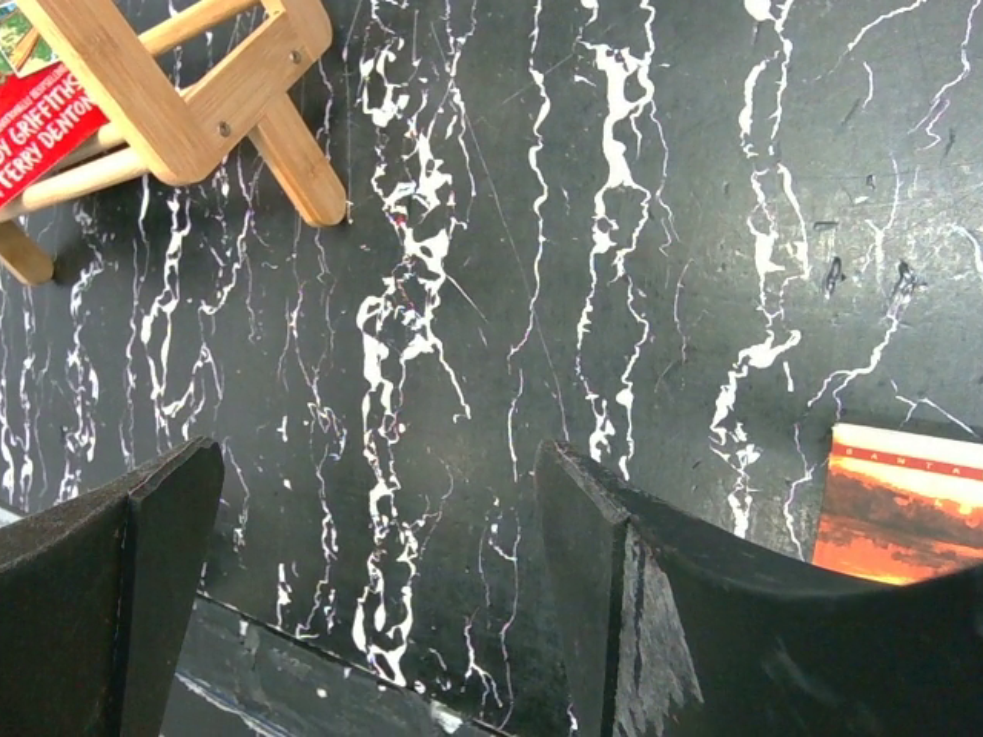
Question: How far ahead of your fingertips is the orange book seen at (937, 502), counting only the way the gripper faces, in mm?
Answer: about 20 mm

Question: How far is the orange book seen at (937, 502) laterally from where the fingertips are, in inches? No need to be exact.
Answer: right: 7 in

